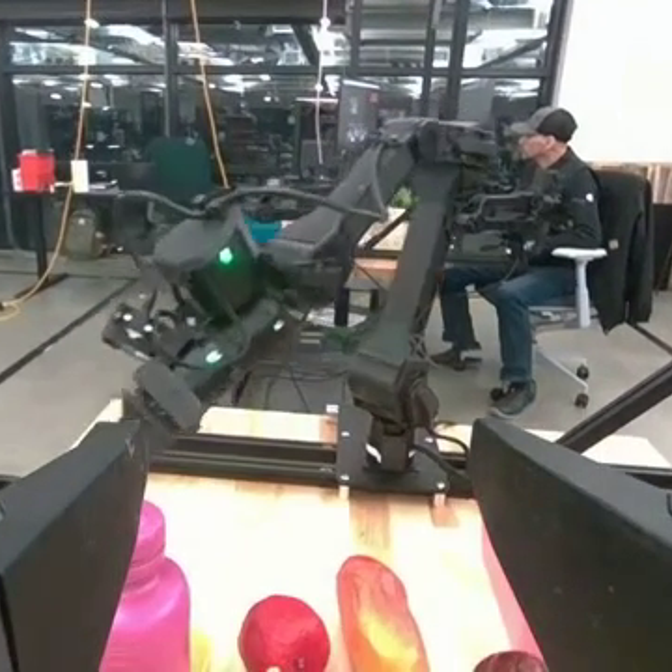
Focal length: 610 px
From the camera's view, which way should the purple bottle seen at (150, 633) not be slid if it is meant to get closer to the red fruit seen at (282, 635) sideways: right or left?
Left

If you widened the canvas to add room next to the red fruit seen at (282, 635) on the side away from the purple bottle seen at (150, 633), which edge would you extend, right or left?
Right

